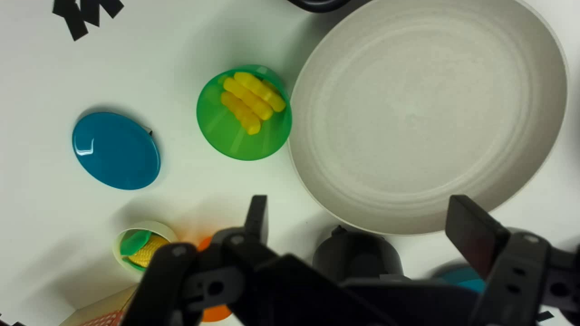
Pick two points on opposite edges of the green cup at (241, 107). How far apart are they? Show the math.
Actual span ~ 8.5 cm
Opposite edges: (226, 71), (263, 157)
Span in pixels = sqrt((263 - 226)**2 + (157 - 71)**2) = 94 px
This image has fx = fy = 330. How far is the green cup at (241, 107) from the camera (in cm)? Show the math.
Distance = focal length * actual span / span in pixels = 330 * 8.5 / 94 = 29.8 cm
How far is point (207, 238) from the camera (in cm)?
43.2
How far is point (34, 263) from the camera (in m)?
0.482
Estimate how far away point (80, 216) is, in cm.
43.2
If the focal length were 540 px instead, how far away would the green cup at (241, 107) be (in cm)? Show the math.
Distance = focal length * actual span / span in pixels = 540 * 8.5 / 94 = 48.8 cm
